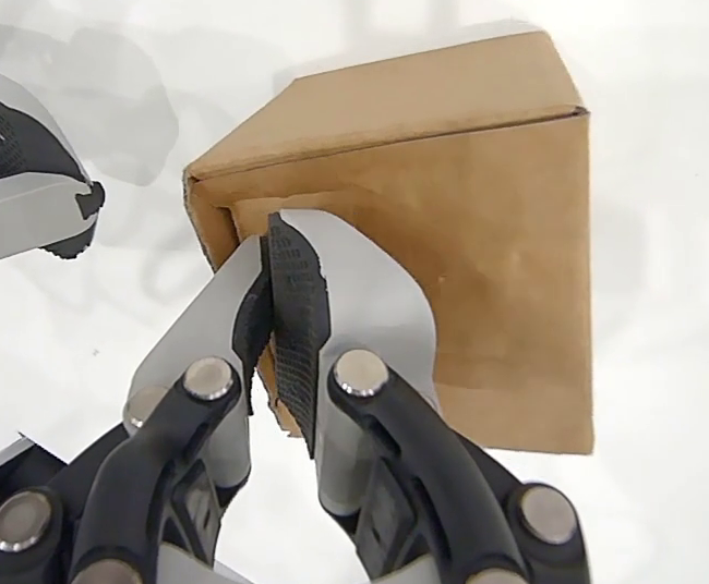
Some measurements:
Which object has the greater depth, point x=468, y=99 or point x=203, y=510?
Point x=468, y=99 is deeper.
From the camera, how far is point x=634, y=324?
20.1 centimetres, roughly.
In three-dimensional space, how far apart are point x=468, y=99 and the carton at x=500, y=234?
They're about 2.8 centimetres apart.
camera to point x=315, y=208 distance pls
The depth is 11.2 centimetres.
